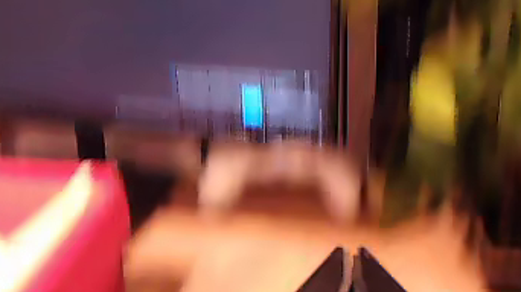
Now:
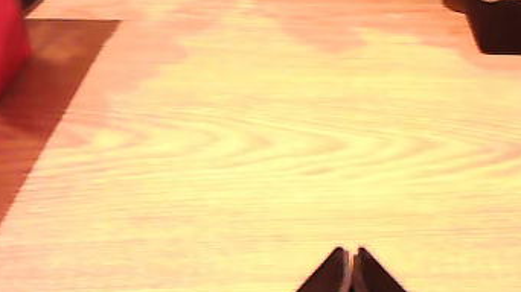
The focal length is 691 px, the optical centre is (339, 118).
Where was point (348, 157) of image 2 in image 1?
out of view
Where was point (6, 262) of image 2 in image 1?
out of view
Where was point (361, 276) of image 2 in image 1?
on the gripper
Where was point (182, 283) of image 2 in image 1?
out of view
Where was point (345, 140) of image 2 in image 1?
out of view
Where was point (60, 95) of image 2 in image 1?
out of view
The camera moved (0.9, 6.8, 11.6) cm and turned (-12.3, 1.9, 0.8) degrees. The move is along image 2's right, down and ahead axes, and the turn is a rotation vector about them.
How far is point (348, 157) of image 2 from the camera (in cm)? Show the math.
Match in image 1: out of view, so can't triangulate
Depth by eye ≈ 35.8 cm
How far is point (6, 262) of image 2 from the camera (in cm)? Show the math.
Match in image 1: out of view, so can't triangulate
Depth by eye ≈ 29.9 cm
